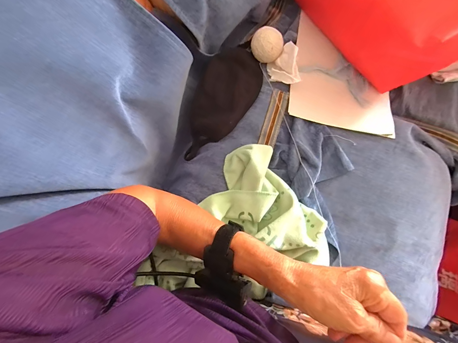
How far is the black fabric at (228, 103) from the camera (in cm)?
42.1
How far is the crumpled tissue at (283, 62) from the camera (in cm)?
40.9
